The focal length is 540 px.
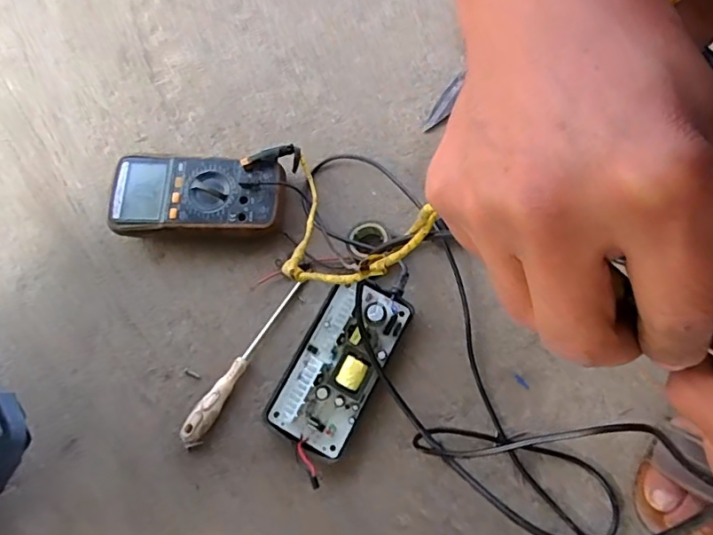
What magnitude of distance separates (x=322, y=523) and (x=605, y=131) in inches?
19.05

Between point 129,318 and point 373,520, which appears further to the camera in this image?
point 129,318

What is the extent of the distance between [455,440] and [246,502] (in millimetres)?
207

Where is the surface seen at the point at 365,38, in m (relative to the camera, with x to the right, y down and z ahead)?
(0.012, -0.281, 0.636)

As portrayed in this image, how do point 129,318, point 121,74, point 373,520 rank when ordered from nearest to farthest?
point 373,520 → point 129,318 → point 121,74

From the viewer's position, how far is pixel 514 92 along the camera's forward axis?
16.3 cm

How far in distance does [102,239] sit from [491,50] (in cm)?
55.8

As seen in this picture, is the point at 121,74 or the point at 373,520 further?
the point at 121,74

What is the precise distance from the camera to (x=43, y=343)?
599mm

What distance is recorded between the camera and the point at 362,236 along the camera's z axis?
0.584m

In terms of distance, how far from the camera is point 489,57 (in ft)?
0.576

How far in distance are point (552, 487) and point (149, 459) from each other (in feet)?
1.283

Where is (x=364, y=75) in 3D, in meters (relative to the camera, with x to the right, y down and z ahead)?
(0.010, -0.232, 0.630)

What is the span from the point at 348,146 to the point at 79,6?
415mm

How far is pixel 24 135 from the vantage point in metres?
0.656

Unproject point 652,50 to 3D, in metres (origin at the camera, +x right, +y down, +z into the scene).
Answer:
(0.082, -0.061, 0.143)

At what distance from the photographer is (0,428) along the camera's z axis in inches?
15.99

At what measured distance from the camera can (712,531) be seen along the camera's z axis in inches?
18.68

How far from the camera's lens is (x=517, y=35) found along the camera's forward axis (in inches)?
6.63

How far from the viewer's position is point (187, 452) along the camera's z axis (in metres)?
0.562

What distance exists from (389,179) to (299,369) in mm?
228

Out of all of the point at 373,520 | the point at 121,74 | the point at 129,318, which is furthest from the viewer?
the point at 121,74

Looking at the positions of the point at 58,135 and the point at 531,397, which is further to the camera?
the point at 58,135
